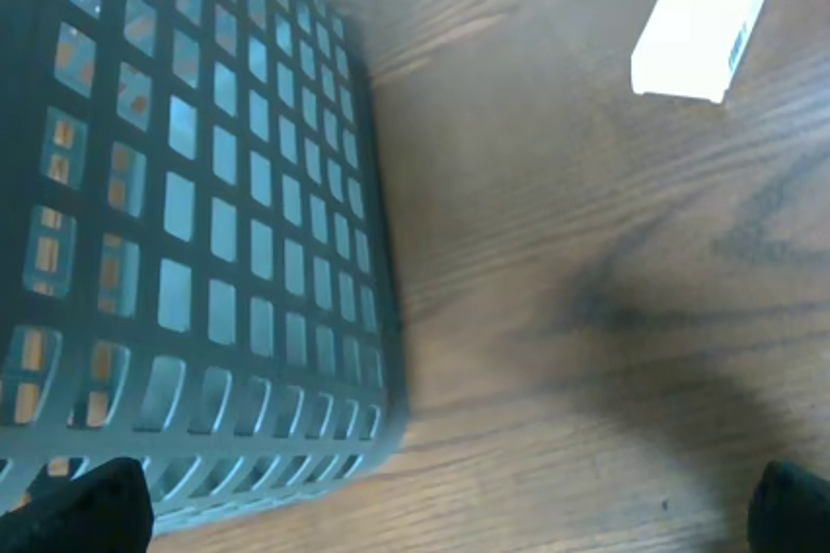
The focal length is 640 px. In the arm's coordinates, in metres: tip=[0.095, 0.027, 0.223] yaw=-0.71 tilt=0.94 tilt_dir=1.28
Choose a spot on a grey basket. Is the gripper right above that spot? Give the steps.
Grey basket: pixel (104, 287)
Going straight down, the gripper lands at: (692, 506)
Gap right in the image ≈ -0.125 m
Gap up in the image ≈ 0.059 m
Image right, in the arm's axes = (cos(yaw), sin(yaw)) = (cos(-0.71), sin(-0.71)) = (0.758, -0.652)
Image up, in the arm's axes = (-sin(yaw), cos(yaw)) = (0.652, 0.758)
Move = gap right × image right + gap up × image up = -0.125 × (0.758, -0.652) + 0.059 × (0.652, 0.758) = (-0.056, 0.126) m
Target = tip + move = (0.095, 0.027) + (-0.056, 0.126) = (0.039, 0.153) m
Distance to move = √((-0.056)² + 0.126²) = 0.138 m
Lined up (within 0.02 m)? 0.138 ≥ 0.02, so no
